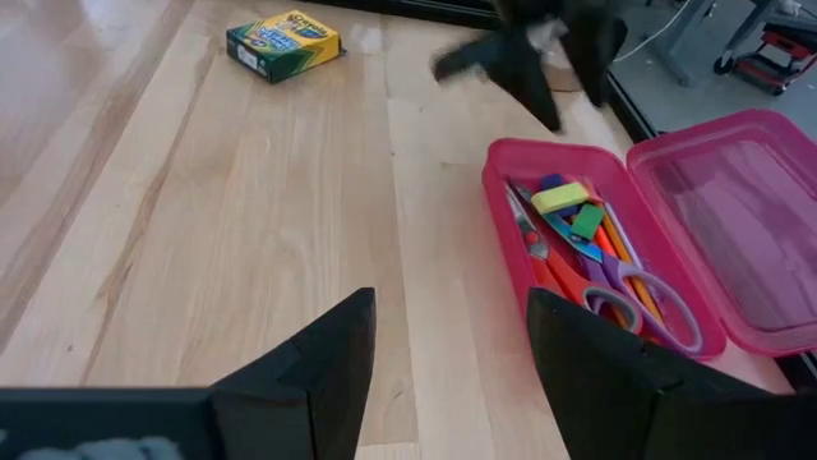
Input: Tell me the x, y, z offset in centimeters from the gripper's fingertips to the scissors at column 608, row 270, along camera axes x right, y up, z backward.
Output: (14.9, -1.1, -22.3)
